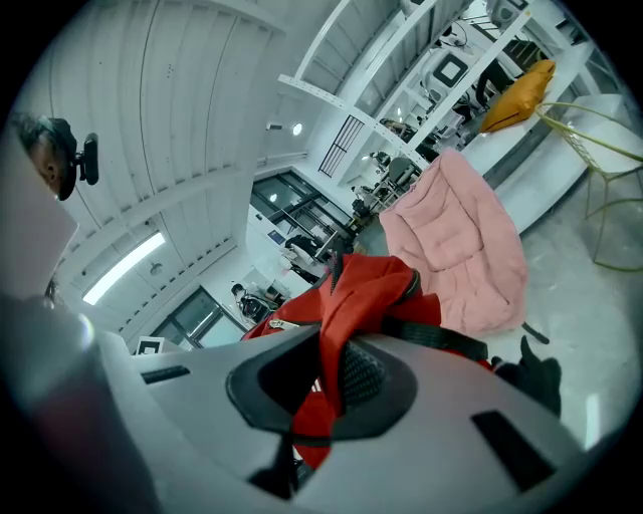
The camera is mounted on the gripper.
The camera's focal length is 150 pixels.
### how far between the point at (271, 276) and the point at (280, 165)
I need it in m. Reply in plain English.
About 4.92 m.

### the depth at the point at (240, 256)? I need it in m. Reply in plain English.
Its depth is about 3.14 m.

### Say the depth of the point at (276, 232). I need it in m. Reply in plain English.
The depth is 3.96 m.

### For the point at (369, 219) and the point at (271, 276), whose distance to the camera is larger? Reply in plain English.
The point at (369, 219), I'd say.

### Find the distance between the point at (280, 165) and the camera. I need it in m. Reply in plain English.
5.56 m.

### how about the point at (217, 228), is it farther than 1.2 m from the camera
Answer yes or no.
Yes.

### Is the point at (289, 226) less than 3.1 m out from the lens? Answer yes or no.
No.

